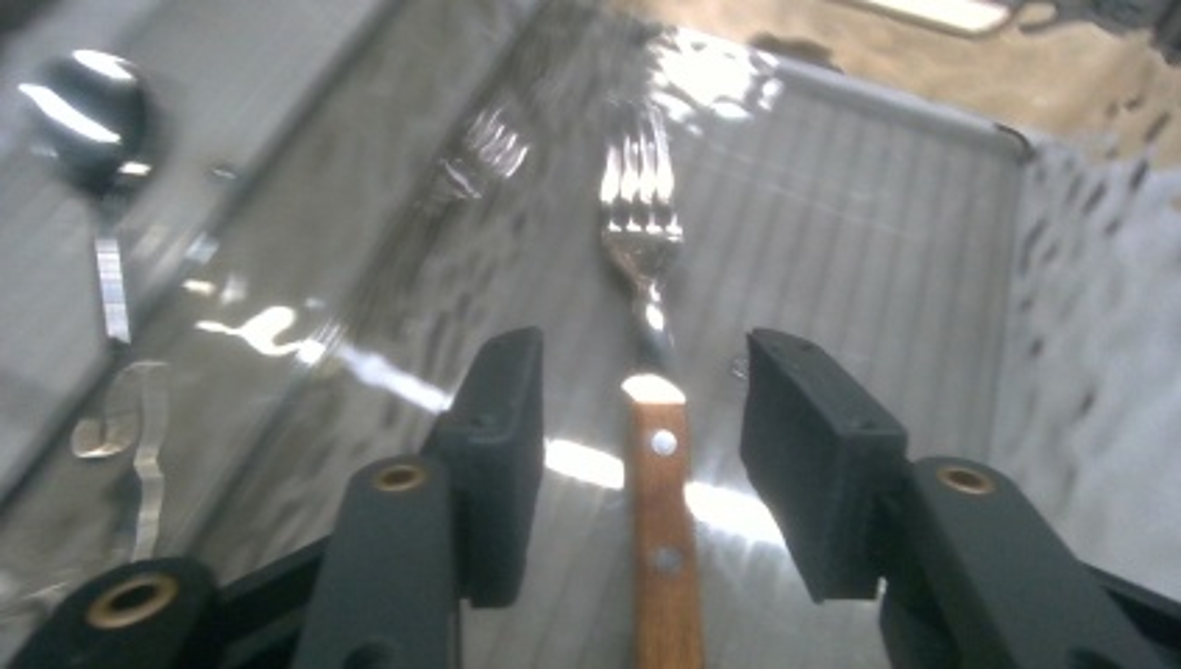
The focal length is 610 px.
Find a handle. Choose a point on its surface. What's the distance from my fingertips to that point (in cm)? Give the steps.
Where the fingertips would meet: pixel (637, 369), depth ~ 11.2 cm
Handle: pixel (667, 556), depth ~ 15.3 cm
Forward = object depth - fingertip depth = 15.3 - 11.2 = 4.1 cm
Right of the fingertips ~ 1.1 cm
Down from the fingertips ~ 4.9 cm
Distance = sqrt(forward**2 + right**2 + down**2) = sqrt(4.1**2 + 1.1**2 + 4.9**2) = 6.5 cm
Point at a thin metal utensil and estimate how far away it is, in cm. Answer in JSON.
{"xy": [642, 232], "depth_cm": 19.8}
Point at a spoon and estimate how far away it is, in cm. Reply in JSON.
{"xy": [96, 118], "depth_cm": 18.9}
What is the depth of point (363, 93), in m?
0.22
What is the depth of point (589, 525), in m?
0.16
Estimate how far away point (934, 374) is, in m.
0.18
